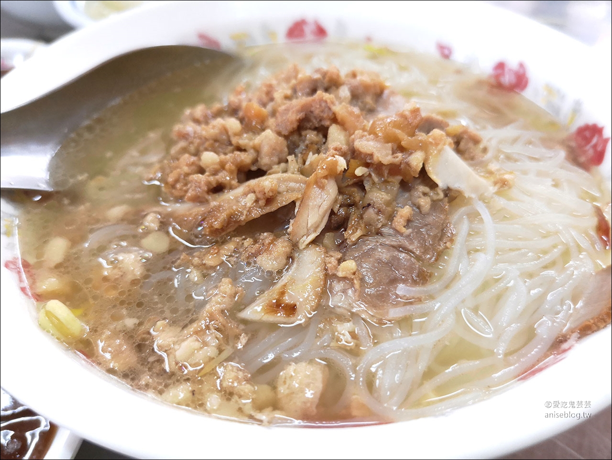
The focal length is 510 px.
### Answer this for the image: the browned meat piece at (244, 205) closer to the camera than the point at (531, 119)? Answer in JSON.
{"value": true}

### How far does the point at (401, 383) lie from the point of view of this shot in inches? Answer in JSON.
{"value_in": 4.9}

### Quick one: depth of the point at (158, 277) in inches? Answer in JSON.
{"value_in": 5.7}

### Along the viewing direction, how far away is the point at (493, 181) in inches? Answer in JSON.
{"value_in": 6.1}

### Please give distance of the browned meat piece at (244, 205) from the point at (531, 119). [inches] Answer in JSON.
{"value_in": 4.4}

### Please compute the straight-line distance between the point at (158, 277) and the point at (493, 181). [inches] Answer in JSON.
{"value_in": 4.1}

